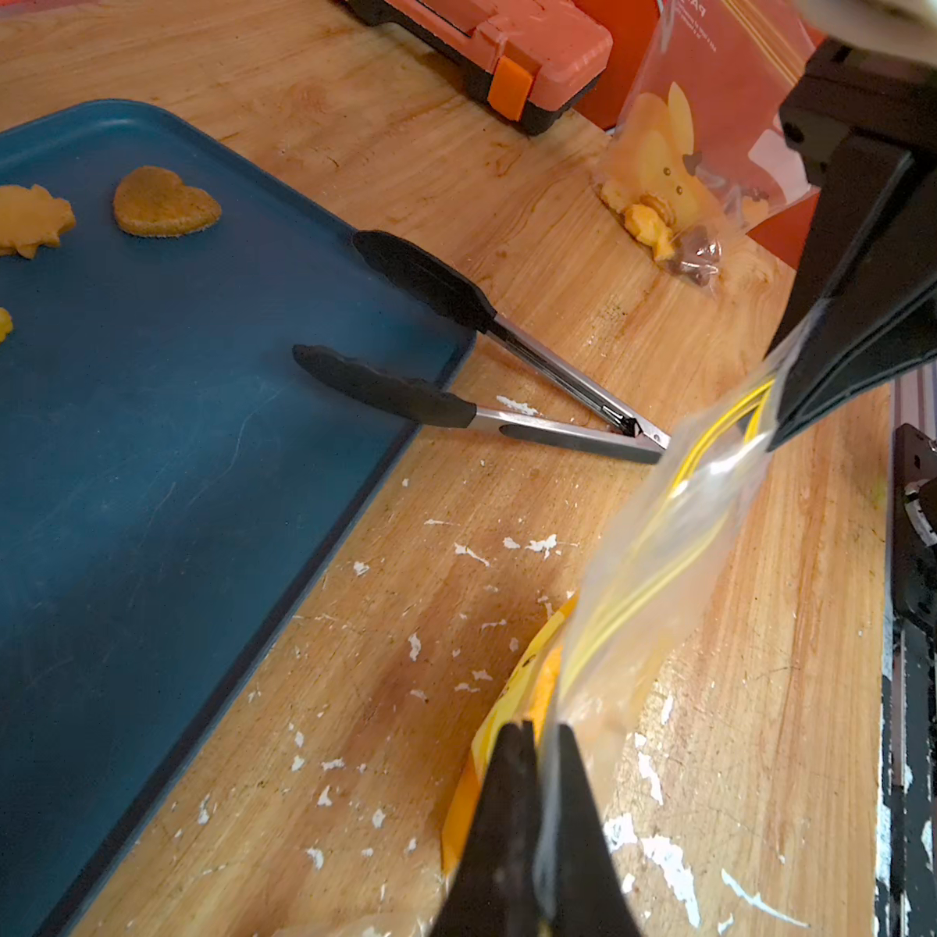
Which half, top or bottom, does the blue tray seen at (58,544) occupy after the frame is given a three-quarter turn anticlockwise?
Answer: top
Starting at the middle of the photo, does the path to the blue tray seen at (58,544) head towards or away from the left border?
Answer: towards
